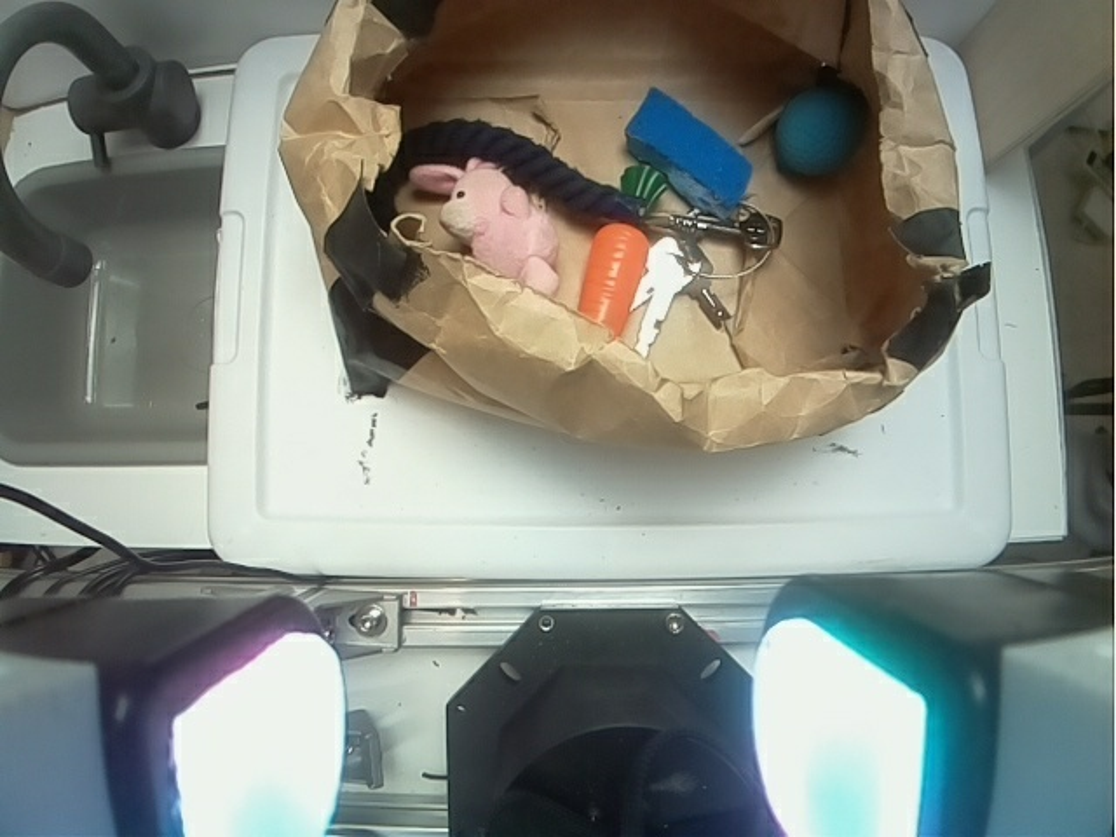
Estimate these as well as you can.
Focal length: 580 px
If the robot picked up the blue sponge and carried it over to the white lid, would it move up or down in the image?
down
In the robot's view, is the blue sponge narrower than 6 cm?
yep
